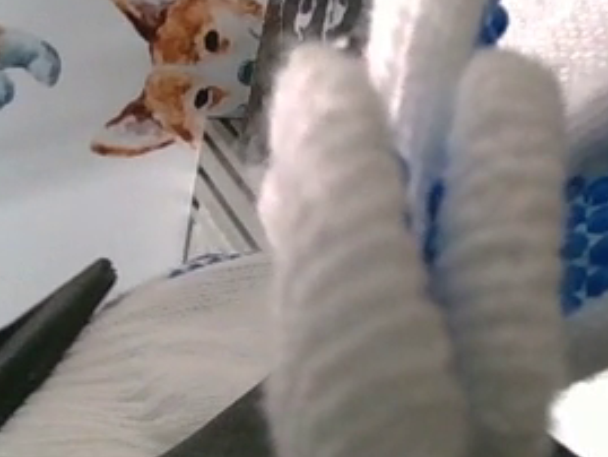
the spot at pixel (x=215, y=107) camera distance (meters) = 0.73
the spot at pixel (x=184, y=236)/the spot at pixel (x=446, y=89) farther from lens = spot at pixel (x=184, y=236)
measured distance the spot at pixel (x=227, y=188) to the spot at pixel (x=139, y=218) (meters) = 0.10
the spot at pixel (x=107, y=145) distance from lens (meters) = 0.71
